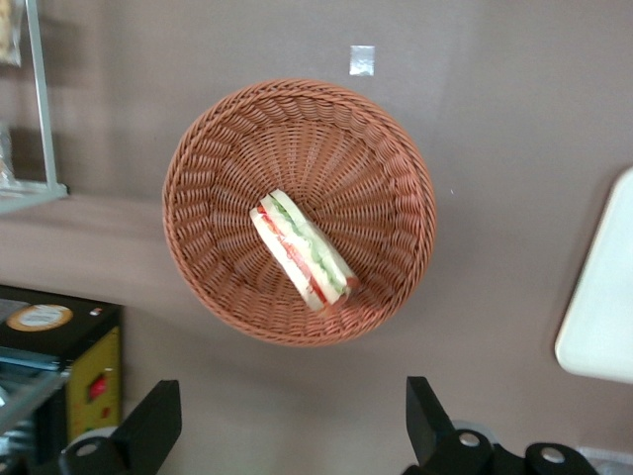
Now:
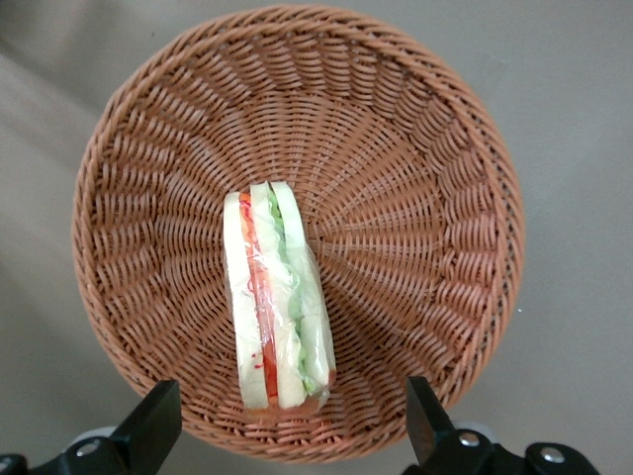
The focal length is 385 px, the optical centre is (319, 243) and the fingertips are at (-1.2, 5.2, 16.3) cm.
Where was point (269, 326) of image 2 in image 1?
[307, 271]
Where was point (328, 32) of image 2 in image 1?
[301, 95]
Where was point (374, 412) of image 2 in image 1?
[389, 289]
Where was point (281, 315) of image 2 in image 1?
[311, 263]
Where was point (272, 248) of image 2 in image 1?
[289, 231]
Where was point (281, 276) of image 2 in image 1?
[301, 244]
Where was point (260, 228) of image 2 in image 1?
[278, 223]
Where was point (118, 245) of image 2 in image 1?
[191, 234]
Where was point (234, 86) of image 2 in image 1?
[246, 126]
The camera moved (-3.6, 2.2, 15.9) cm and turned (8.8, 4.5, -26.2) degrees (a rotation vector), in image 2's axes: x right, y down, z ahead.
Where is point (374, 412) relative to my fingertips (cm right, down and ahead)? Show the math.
Match in image 1: (389, 289)
Lens distortion: small
With the camera's turn undone = (389, 289) rotated by (-8.8, -4.5, 26.2) degrees = (319, 368)
Parallax in x = 319 − 374 = -55 px
Pixels from centre = 319 − 319 = 0 px
Depth = (focal length × move right − pixels from centre × move ahead) / parallax = (385 × (-3.6) − 0 × 15.9) / (-55) = (-1386 − 0) / (-55) = -1386 / (-55) = 25.2 cm
Right of the camera = (x − centre x) × depth / focal length = (374 − 319) × 25.2 / 385 = 3.6 cm
Down from the camera = (y − centre y) × depth / focal length = (412 − 243) × 25.2 / 385 = 11.1 cm
From the fingertips = (right, down, depth) − fingertips = (3.6, 11.1, 25.2) − (-1.2, 5.2, 16.3) = (4.8, 5.9, 8.9) cm
Between the fingers? no
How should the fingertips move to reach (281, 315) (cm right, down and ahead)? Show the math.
Match in image 1: (311, 263)
Lens distortion: small
With the camera's turn undone = (311, 263) rotated by (-8.8, -4.5, 26.2) degrees = (259, 309)
Parallax in x = 259 − 281 = -22 px
Pixels from centre = 259 − 319 = -60 px
Depth = (focal length × move right − pixels from centre × move ahead) / parallax = (385 × (-3.6) − (-60) × 15.9) / (-22) = (-1386 − (-954)) / (-22) = -432 / (-22) = 19.6 cm
Right of the camera = (x − centre x) × depth / focal length = (281 − 319) × 19.6 / 385 = -1.9 cm
Down from the camera = (y − centre y) × depth / focal length = (315 − 243) × 19.6 / 385 = 3.7 cm
From the fingertips = (right, down, depth) − fingertips = (-1.9, 3.7, 19.6) − (-1.2, 5.2, 16.3) = (-0.7, -1.5, 3.3) cm
Between the fingers? no
